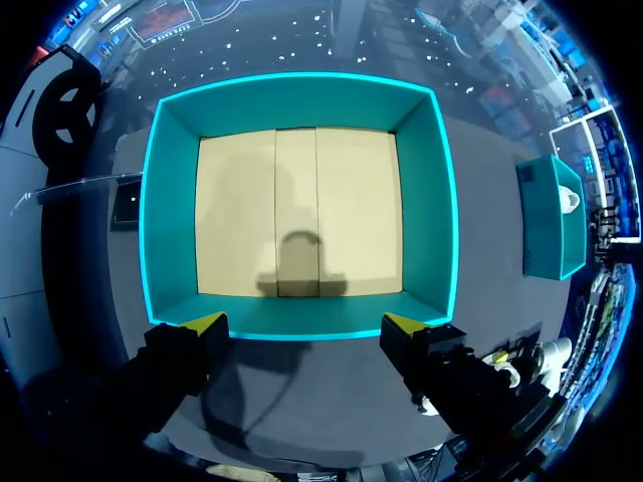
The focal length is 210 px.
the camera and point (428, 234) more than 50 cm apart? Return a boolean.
False

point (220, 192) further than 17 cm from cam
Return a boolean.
True

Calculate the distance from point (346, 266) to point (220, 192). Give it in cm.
24.0 cm

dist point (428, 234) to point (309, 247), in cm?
17.8 cm

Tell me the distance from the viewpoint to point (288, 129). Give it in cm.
32.7 cm

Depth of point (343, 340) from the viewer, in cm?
34.1 cm

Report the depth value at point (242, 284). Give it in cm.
32.9 cm

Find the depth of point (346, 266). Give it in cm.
33.5 cm

